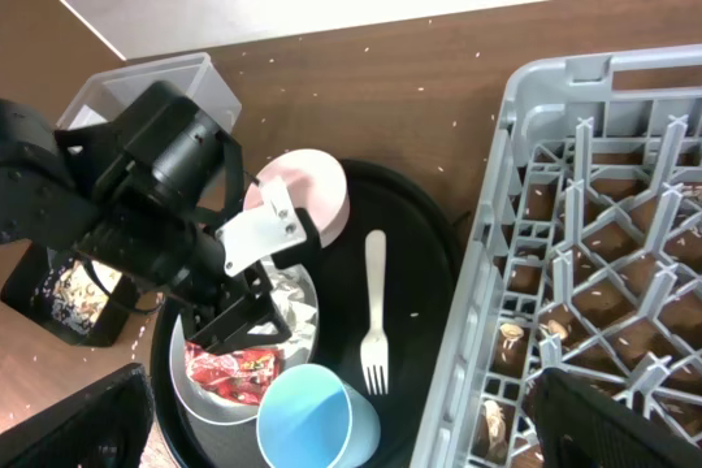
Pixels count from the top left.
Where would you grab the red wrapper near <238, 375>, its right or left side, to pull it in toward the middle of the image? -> right
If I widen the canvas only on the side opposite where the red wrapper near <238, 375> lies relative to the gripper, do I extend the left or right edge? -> right
